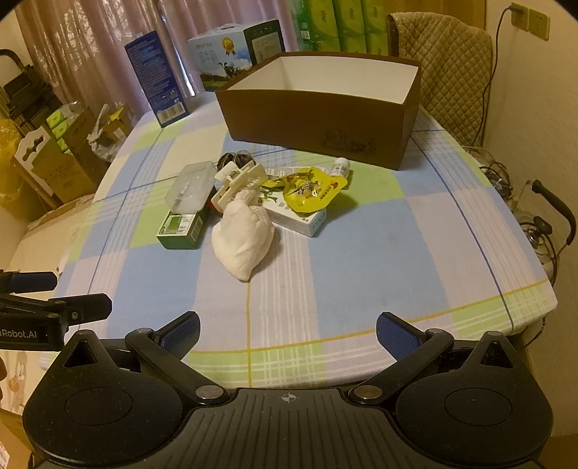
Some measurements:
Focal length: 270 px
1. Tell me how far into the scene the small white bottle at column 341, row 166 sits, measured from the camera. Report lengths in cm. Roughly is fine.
About 37 cm.
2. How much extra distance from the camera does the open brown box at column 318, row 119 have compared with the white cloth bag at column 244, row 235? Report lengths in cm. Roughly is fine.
I'd say 8 cm.
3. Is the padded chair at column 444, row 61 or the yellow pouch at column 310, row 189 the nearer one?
That's the yellow pouch.
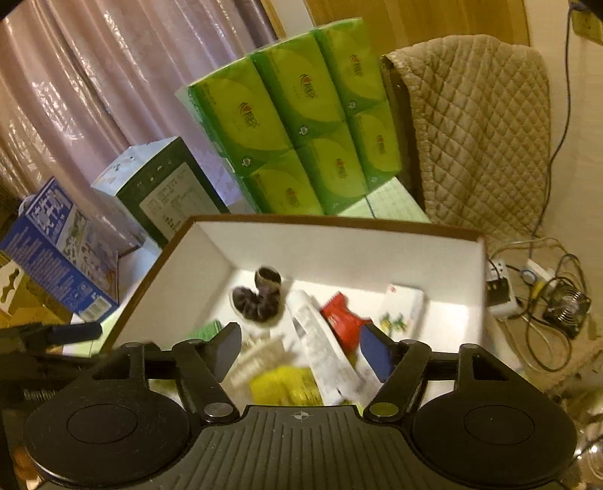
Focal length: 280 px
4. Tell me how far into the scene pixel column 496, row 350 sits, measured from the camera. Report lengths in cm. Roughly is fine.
About 22 cm.
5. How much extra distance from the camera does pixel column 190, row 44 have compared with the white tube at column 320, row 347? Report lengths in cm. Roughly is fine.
I'd say 60 cm.
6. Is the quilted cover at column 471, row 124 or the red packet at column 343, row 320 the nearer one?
That's the red packet.
